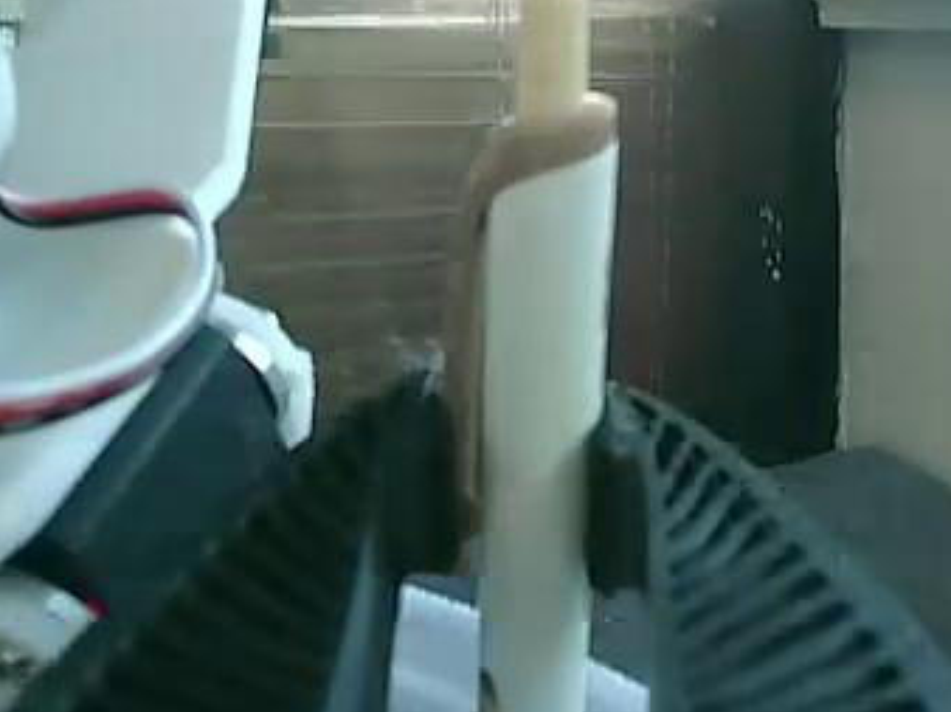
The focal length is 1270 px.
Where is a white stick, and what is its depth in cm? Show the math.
Pixel: (550, 226)
Endpoints: (483, 414), (595, 420)
Apparent size = √((595 − 483)² + (420 − 414)²) = 112 px
Actual size ≈ 1.0 cm
Distance = focal length × actual size ÷ apparent size = 1270 × 1.0 ÷ 112 = 11.3 cm
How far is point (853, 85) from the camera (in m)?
0.636
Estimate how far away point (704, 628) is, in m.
0.092
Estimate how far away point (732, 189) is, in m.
0.669
